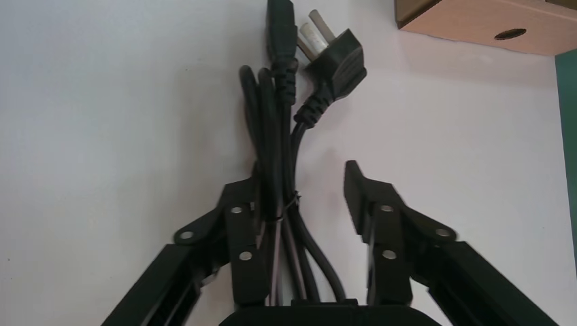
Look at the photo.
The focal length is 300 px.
[request] I need the actual distance from point [201, 15] to point [125, 24], not the on-screen one. Measure in mm. No need to be exact.
[reply] approx 39 mm
[request] Point [17, 248] and point [241, 53]: how much farther off is the second one? Measure in mm. No need to be exact.
[reply] Just about 44 mm.
[request] From where this photo was taken, how far away is point [152, 50]? Measure in mm. No need to be exact.
[reply] 151 mm or so.
[request] In this picture, how far from the camera is point [125, 24]? Measure in mm. No need to be exact.
[reply] Depth: 146 mm.
[request] Guess how far point [135, 156] is from the lens. Measure in mm. No need to be exact.
[reply] Its depth is about 144 mm.
